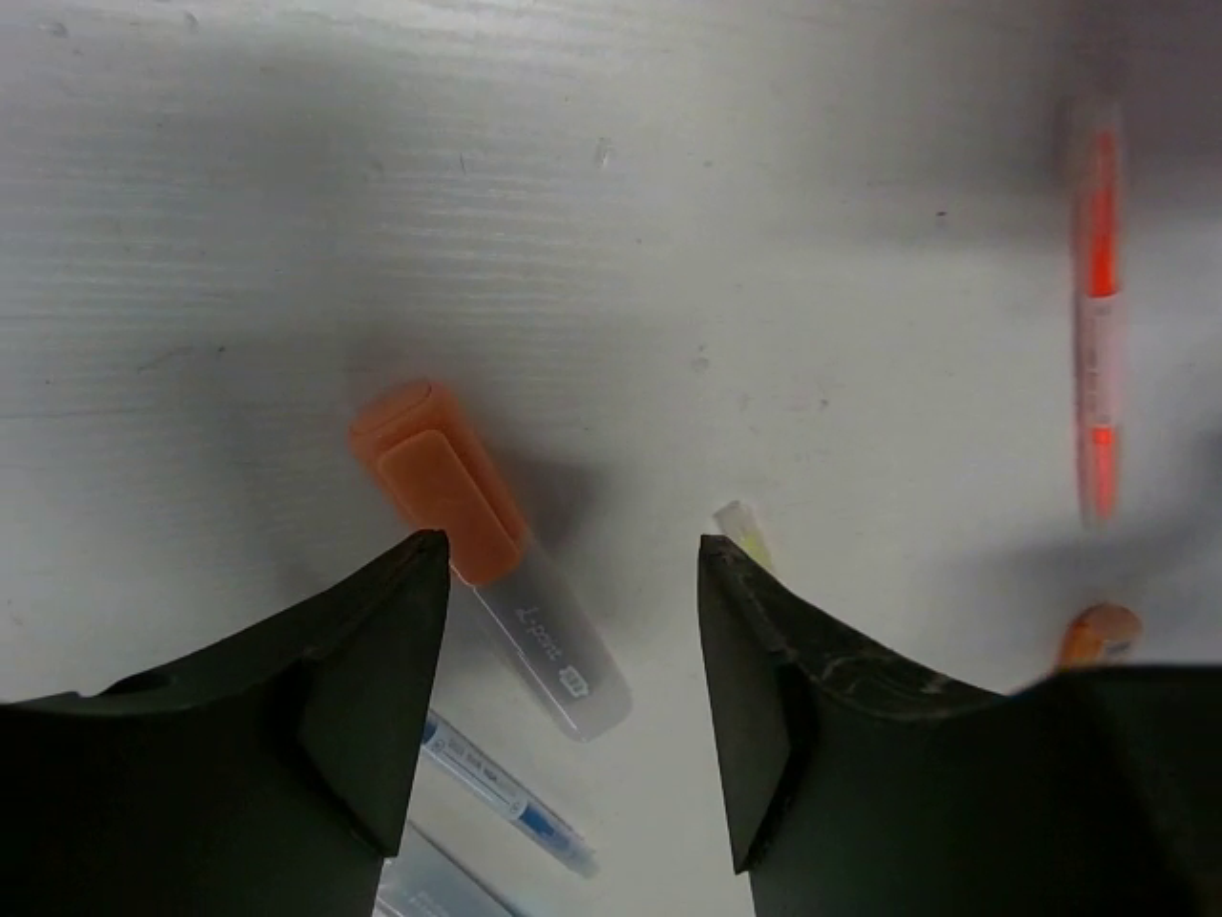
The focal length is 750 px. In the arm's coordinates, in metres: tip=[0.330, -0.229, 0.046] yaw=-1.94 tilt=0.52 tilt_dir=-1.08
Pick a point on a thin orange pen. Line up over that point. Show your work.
Thin orange pen: pixel (1096, 195)
Where the gripper would land: (523, 469)
Gap right in the picture ~ 0.156 m
Gap up in the picture ~ 0.055 m
Picture right, in the arm's axes = (cos(yaw), sin(yaw)) = (cos(-1.94), sin(-1.94)) = (-0.361, -0.933)
Picture up, in the arm's axes = (-sin(yaw), cos(yaw)) = (0.933, -0.361)
Move = gap right * picture right + gap up * picture up = 0.156 * (-0.361, -0.933) + 0.055 * (0.933, -0.361) = (-0.005, -0.165) m
Goal = tip + move = (0.330, -0.229) + (-0.005, -0.165) = (0.325, -0.394) m
Distance to move = sqrt((-0.005)**2 + (-0.165)**2) = 0.165 m
Already lined up (within 0.02 m)? 0.165 >= 0.02, so no
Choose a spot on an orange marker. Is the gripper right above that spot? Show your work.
Orange marker: pixel (413, 440)
Where the gripper would land: (523, 469)
Gap right in the picture ~ -0.026 m
Gap up in the picture ~ 0.019 m
Picture right, in the arm's axes = (cos(yaw), sin(yaw)) = (cos(-1.94), sin(-1.94)) = (-0.361, -0.933)
Picture up, in the arm's axes = (-sin(yaw), cos(yaw)) = (0.933, -0.361)
Move = gap right * picture right + gap up * picture up = -0.026 * (-0.361, -0.933) + 0.019 * (0.933, -0.361) = (0.027, 0.017) m
Goal = tip + move = (0.330, -0.229) + (0.027, 0.017) = (0.357, -0.212) m
Distance to move = sqrt(0.027**2 + 0.017**2) = 0.032 m
Lined up (within 0.02 m)? 0.032 >= 0.02, so no
